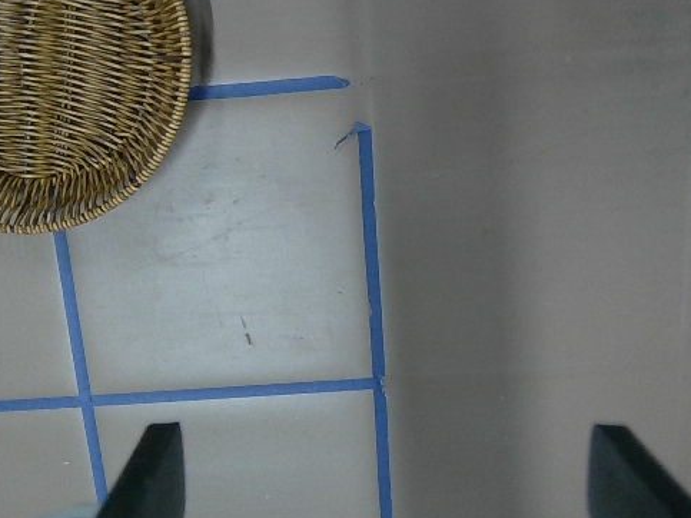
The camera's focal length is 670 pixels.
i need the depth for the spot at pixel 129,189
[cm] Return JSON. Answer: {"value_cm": 44.5}
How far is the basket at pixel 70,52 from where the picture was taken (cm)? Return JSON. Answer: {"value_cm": 45.0}
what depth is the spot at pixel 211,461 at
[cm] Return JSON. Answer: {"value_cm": 54.2}
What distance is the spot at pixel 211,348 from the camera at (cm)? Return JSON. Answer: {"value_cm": 51.7}
